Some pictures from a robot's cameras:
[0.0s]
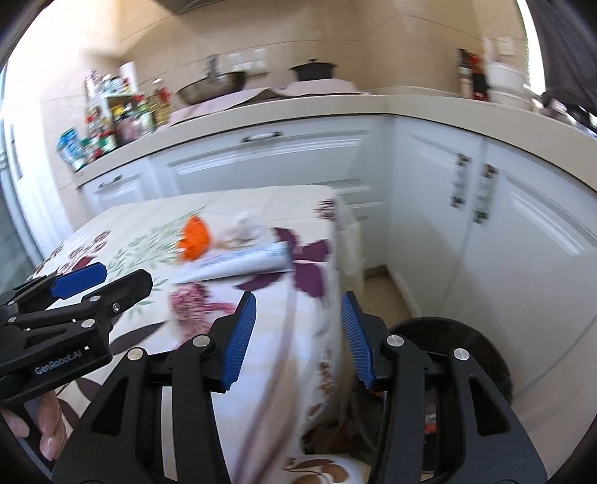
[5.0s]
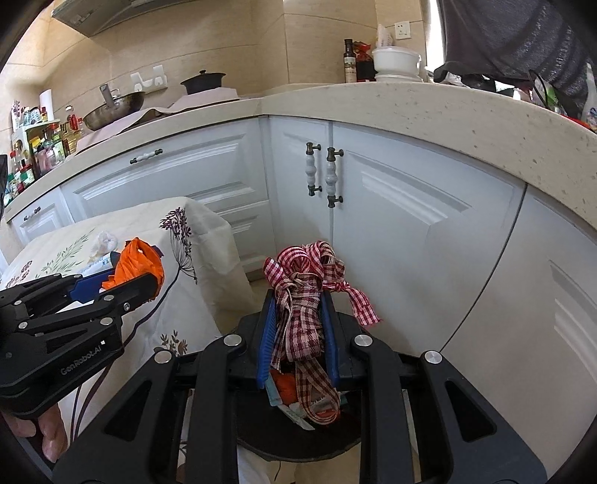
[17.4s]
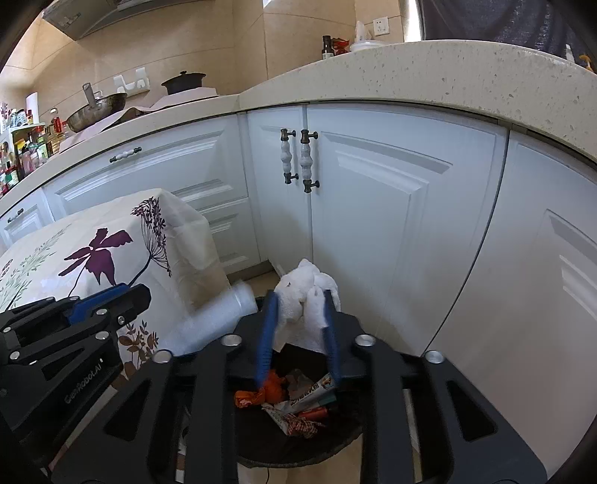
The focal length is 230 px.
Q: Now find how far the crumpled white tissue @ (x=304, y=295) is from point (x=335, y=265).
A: About 0.356 meters.
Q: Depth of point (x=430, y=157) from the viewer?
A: That's 0.198 meters.
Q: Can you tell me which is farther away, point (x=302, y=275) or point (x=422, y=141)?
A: Point (x=422, y=141), I'd say.
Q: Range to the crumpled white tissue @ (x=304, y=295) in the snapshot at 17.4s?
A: I'd estimate 0.117 meters.
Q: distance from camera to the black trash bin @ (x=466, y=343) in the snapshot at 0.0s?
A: About 0.298 meters from the camera.
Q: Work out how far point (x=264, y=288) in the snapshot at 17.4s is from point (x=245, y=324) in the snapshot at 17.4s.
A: roughly 0.900 meters
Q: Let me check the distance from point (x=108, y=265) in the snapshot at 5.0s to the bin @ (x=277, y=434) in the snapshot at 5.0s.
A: Roughly 0.373 meters.
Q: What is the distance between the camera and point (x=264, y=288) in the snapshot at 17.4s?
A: The camera is 0.963 meters from point (x=264, y=288) in the snapshot at 17.4s.
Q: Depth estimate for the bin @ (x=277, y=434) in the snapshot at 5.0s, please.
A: It's 0.290 meters away.
